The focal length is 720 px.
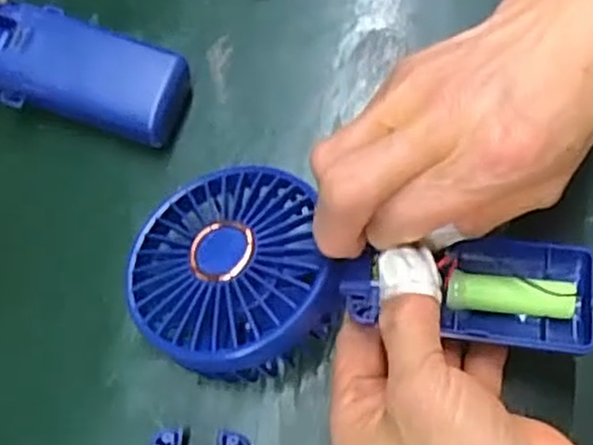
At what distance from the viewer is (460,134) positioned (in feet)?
0.741

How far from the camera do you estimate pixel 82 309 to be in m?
0.335

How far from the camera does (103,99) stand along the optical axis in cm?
33.7

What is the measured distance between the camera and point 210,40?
37.2 centimetres

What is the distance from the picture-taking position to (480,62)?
0.240m

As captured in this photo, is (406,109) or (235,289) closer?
(406,109)

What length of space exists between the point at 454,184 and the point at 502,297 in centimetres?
6.2

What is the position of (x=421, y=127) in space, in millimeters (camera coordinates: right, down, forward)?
(40, -30, 232)

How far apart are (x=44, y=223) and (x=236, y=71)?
0.118 meters

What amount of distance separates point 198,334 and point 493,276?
113 mm

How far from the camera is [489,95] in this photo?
0.228m

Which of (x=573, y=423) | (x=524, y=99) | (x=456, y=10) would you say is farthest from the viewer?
(x=456, y=10)

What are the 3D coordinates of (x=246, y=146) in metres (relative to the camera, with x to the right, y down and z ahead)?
(-0.024, -0.036, 0.355)

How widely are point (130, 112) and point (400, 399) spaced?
0.619 ft

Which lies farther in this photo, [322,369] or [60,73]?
[60,73]

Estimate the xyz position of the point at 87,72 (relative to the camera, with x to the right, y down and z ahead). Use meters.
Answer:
(-0.094, -0.066, 0.339)

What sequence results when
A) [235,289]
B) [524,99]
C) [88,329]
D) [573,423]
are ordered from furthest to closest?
[88,329], [573,423], [235,289], [524,99]

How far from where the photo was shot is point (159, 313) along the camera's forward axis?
28.0cm

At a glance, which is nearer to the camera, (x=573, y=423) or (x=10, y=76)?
(x=573, y=423)

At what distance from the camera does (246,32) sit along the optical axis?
373 millimetres

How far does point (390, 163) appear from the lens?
230 mm

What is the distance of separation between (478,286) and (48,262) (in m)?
0.199
